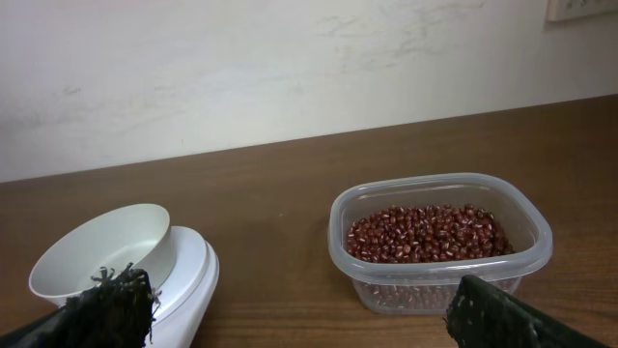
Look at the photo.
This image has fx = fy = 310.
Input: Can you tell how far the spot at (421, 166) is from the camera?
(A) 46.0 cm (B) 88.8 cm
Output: (A) 46.0 cm
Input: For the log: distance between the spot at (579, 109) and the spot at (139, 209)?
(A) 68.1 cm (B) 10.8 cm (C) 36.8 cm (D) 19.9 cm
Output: (A) 68.1 cm
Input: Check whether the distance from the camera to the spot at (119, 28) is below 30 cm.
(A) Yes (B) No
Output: (B) No
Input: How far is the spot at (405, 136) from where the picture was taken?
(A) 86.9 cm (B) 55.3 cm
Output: (B) 55.3 cm
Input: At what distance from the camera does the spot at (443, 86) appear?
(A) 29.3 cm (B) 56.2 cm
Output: (B) 56.2 cm
